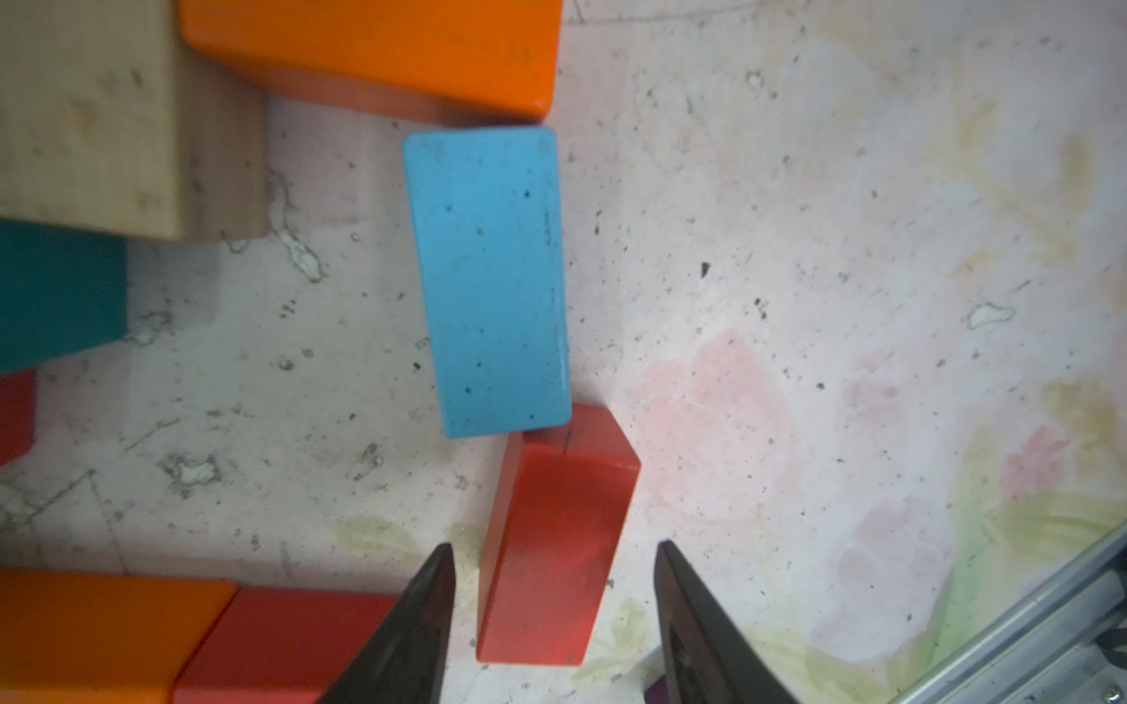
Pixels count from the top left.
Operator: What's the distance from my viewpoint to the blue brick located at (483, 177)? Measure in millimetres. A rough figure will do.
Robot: 74 millimeters
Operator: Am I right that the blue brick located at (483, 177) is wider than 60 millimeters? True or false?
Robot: false
